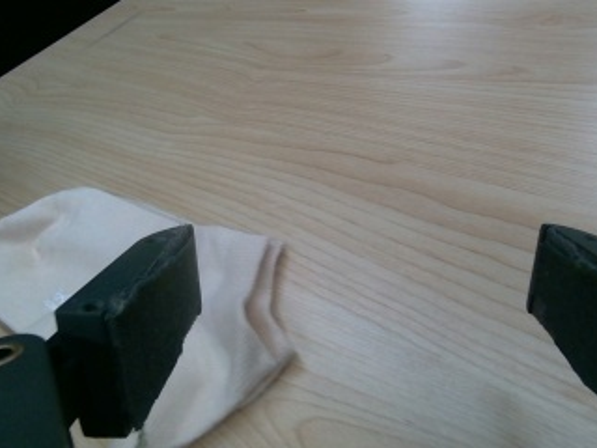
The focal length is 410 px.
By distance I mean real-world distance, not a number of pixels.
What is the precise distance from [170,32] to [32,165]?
191 millimetres

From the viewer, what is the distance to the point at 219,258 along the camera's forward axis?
0.187 metres

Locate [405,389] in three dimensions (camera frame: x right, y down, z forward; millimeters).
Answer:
(37, 57, 137)

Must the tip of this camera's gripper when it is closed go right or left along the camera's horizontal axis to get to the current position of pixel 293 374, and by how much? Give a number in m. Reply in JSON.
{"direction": "left", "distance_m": 0.020}

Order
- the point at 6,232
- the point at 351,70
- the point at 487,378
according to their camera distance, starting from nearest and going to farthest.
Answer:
the point at 487,378 → the point at 6,232 → the point at 351,70

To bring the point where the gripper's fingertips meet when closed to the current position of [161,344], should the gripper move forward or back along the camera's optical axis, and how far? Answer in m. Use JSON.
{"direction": "back", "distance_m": 0.032}

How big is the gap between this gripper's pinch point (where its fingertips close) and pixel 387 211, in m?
0.083

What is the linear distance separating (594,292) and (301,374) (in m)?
0.108

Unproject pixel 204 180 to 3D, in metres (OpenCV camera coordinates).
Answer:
(-0.055, -0.026, 0.245)

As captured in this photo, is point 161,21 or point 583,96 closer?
point 583,96

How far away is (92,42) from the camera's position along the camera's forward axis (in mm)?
460

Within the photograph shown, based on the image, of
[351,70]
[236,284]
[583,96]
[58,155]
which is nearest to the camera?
[236,284]

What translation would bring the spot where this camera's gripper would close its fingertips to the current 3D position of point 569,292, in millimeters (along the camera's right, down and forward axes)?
(36, 7, -35)

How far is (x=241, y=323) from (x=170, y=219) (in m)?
0.092

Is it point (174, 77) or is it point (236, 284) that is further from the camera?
point (174, 77)

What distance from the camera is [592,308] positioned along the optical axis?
70 mm

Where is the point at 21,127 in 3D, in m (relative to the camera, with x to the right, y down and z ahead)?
(-0.236, -0.082, 0.365)

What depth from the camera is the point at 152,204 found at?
0.245 meters

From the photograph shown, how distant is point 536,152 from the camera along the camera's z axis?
185 mm

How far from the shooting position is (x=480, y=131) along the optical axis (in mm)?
204

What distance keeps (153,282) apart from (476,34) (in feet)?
0.899

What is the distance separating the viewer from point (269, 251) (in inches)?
7.38

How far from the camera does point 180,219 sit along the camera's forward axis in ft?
0.746

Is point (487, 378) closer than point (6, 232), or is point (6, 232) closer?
point (487, 378)

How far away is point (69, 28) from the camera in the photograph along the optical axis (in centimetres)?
57.9

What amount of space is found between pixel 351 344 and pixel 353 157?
4.18 inches

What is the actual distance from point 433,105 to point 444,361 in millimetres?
150
